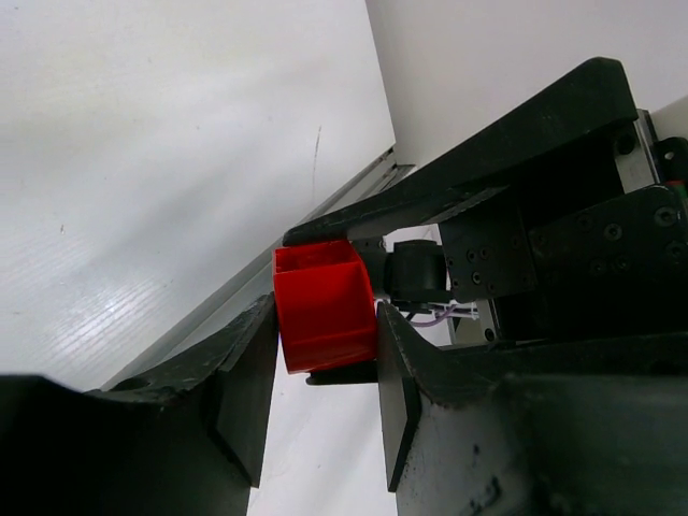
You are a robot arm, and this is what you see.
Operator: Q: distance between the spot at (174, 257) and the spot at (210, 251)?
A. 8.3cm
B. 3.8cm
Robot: B
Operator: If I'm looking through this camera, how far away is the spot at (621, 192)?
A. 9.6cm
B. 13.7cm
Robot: B
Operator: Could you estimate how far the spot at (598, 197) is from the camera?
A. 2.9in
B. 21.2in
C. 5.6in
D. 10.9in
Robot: C
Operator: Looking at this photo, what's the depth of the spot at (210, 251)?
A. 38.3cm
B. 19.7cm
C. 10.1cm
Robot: A
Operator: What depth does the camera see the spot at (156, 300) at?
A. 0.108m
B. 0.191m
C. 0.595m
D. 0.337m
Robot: D
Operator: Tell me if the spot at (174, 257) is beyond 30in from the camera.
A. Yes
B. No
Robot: B
